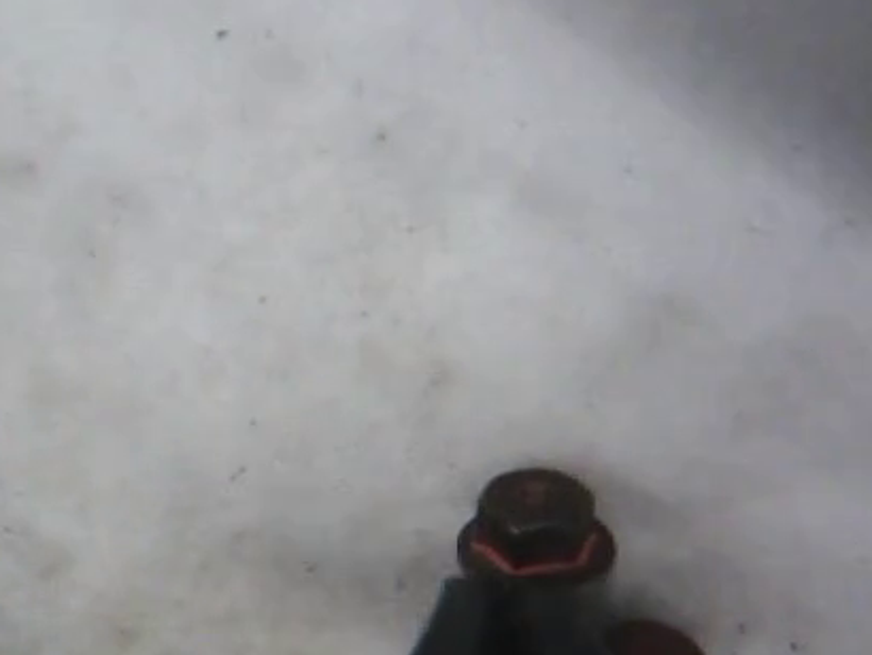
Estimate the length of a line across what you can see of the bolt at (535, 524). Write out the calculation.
Physical size ≈ 1.9 cm
Opposite edges: (473, 517), (610, 534)
Size in the image = √((610 - 473)² + (534 - 517)²) = 138 px
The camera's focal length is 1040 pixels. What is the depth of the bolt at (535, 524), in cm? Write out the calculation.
Depth = focal length · physical size / size in the image = 1040 · 1.9 / 138 = 14.3 cm
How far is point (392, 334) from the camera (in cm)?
13.9
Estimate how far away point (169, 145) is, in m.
0.13
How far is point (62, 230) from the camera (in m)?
0.14
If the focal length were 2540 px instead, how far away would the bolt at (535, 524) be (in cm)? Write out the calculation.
Depth = focal length · physical size / size in the image = 2540 · 1.9 / 138 = 35.0 cm
